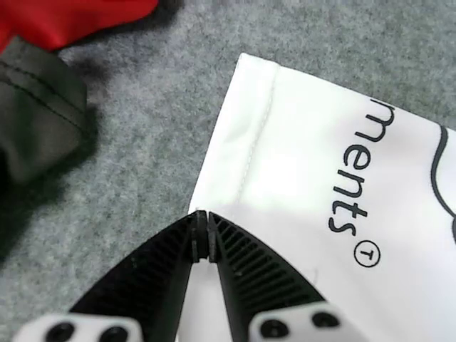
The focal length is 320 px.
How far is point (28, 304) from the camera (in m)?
0.140
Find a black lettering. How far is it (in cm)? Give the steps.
Location: (360, 149)
Opposite edges: (343, 157), (370, 157)
Size in the image = 370 - 343 = 27 px
Real size: about 1.2 cm
Distance = focal length * real size / size in the image = 320 * 1.2 / 27 = 14.2 cm
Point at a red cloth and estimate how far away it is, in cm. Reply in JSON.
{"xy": [50, 24], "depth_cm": 13.9}
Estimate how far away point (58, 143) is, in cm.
12.8
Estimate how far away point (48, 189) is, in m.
0.145
